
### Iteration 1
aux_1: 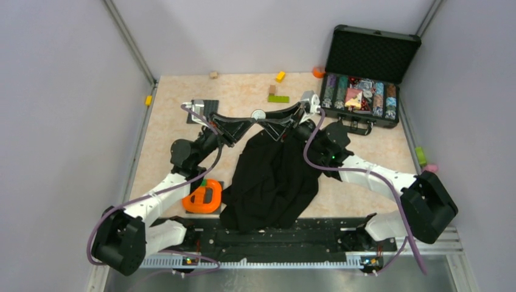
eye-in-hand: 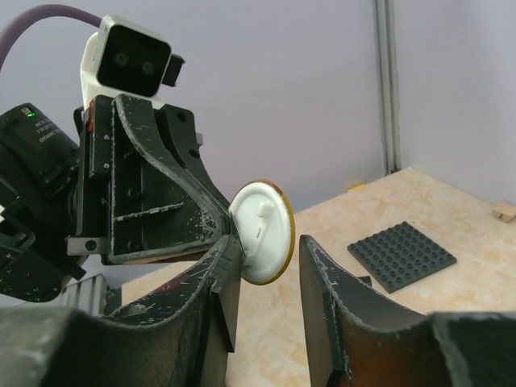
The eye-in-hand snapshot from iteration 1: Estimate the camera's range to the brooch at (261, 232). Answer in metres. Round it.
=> approximately 0.15m
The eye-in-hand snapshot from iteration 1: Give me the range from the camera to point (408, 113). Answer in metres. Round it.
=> approximately 0.77m

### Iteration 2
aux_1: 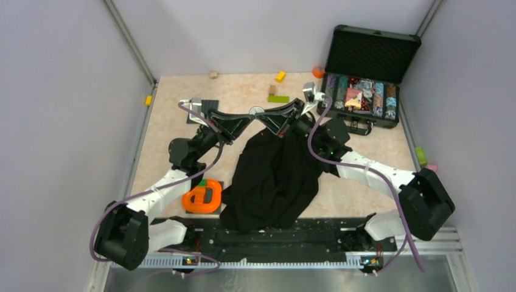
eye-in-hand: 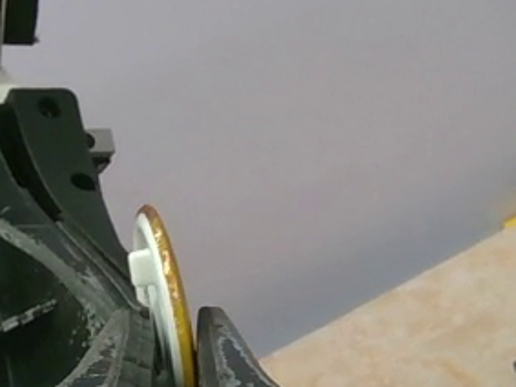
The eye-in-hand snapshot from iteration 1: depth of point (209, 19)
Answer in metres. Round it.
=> approximately 0.63m
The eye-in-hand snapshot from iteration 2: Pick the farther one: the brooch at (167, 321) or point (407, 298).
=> point (407, 298)
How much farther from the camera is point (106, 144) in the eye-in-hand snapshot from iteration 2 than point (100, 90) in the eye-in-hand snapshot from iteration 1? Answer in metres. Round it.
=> 0.04m
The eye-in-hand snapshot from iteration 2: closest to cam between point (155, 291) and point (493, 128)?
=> point (155, 291)
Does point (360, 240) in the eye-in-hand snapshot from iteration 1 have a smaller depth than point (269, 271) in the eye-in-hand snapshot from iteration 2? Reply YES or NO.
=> YES
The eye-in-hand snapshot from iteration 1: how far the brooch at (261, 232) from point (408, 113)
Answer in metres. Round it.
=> approximately 0.74m
